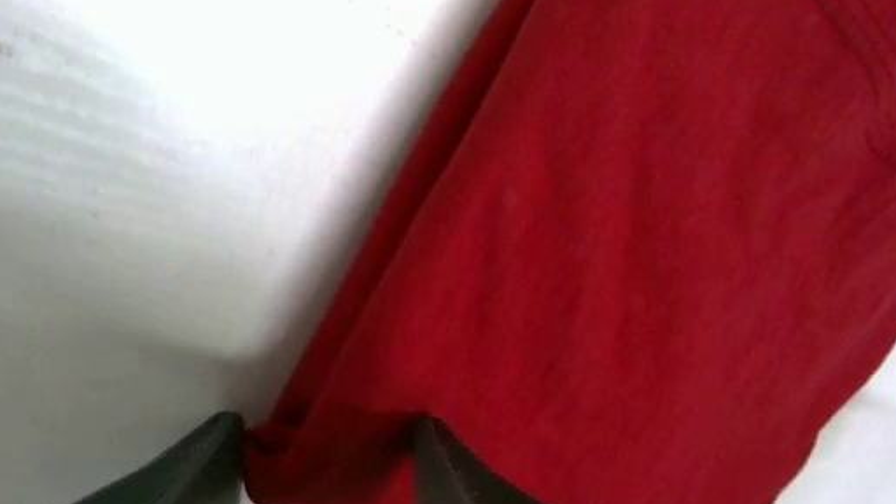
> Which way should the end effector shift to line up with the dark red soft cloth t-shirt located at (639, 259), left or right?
That's right.
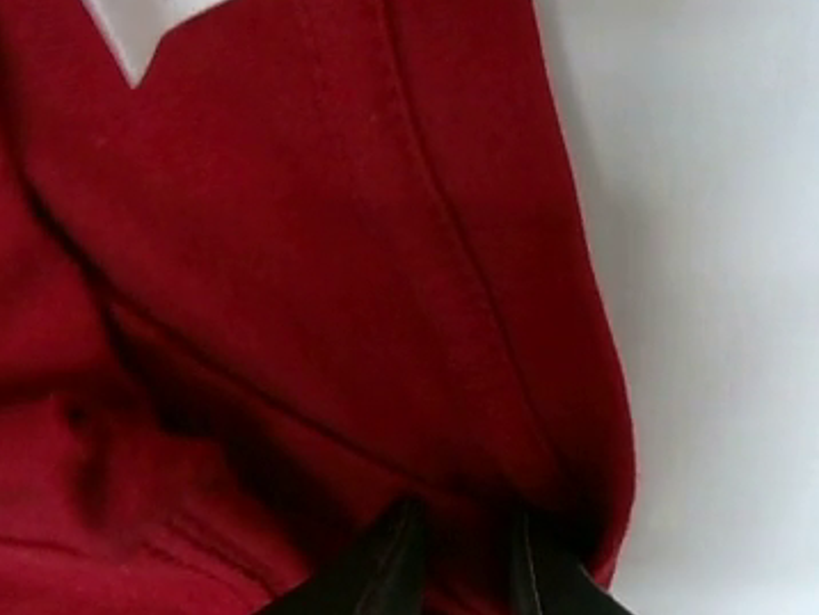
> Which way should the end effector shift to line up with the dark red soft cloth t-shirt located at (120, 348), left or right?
That's left.
